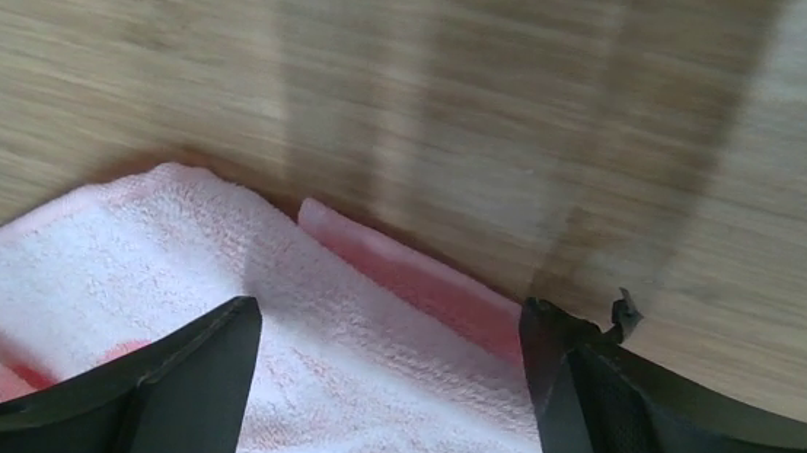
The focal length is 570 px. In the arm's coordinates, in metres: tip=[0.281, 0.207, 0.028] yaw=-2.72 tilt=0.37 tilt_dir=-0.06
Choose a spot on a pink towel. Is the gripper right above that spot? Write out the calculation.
Pink towel: at (385, 420)
Going straight down, the gripper lands at: (397, 286)
Error right in the image ≈ -0.004 m
Error up in the image ≈ -0.070 m
Image right, in the arm's axes = (cos(yaw), sin(yaw)) = (cos(-2.72), sin(-2.72)) = (-0.912, -0.409)
Image up, in the arm's axes = (-sin(yaw), cos(yaw)) = (0.409, -0.912)
Move = error right * image right + error up * image up = -0.004 * (-0.912, -0.409) + (-0.070) * (0.409, -0.912) = (-0.025, 0.065) m
New position = tip + move = (0.281, 0.207) + (-0.025, 0.065) = (0.256, 0.272) m
Length of the move = sqrt((-0.025)^2 + 0.065^2) = 0.070 m
Lined up (within 0.02 m)? 0.070 >= 0.02, so no
